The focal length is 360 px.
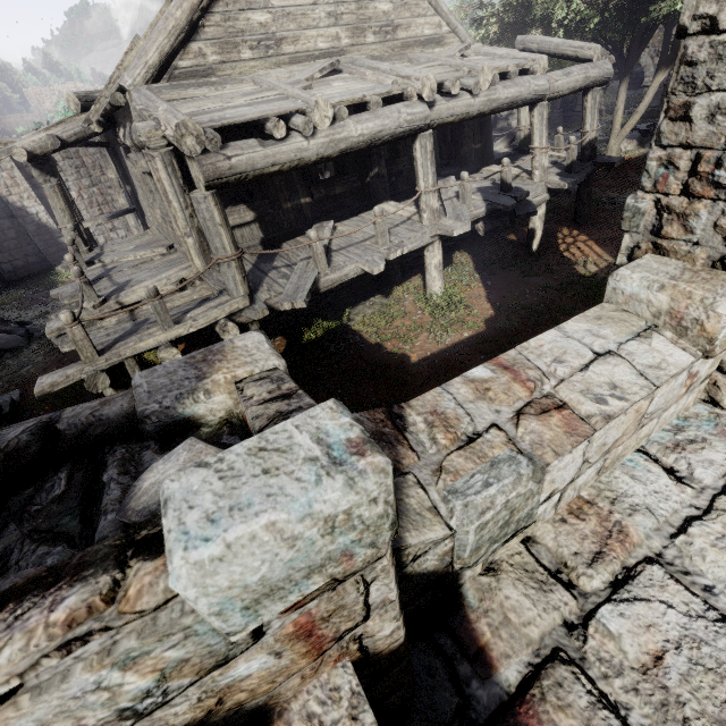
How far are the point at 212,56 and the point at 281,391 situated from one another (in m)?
8.47

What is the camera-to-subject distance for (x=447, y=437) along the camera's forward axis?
226 cm

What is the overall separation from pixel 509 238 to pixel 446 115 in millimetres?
5626

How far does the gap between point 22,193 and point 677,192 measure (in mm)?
25523

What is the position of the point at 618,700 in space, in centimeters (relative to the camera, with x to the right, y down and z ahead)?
(135, 178, 192)

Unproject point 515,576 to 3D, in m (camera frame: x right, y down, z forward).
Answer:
(1.03, 1.44, 2.44)

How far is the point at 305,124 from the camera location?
587cm

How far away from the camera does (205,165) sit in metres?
5.33

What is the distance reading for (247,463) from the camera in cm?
81

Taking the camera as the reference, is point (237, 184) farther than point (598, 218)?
No

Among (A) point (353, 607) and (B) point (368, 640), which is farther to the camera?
(B) point (368, 640)

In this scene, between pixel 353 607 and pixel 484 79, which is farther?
pixel 484 79

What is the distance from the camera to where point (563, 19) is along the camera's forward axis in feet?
46.3

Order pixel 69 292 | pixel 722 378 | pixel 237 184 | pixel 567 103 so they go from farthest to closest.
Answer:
pixel 567 103, pixel 69 292, pixel 237 184, pixel 722 378

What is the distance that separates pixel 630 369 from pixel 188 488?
115 inches

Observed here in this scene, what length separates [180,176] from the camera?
6.83 metres

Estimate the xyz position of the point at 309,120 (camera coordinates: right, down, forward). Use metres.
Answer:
(-0.87, -3.92, 5.88)

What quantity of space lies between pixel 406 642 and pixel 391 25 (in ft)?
37.1

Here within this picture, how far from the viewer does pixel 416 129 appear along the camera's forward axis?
23.0ft

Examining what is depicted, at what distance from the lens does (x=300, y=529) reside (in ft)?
2.33

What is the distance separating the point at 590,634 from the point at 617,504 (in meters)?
0.98

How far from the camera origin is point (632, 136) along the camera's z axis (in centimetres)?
1859

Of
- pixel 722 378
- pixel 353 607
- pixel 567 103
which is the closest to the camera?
pixel 353 607
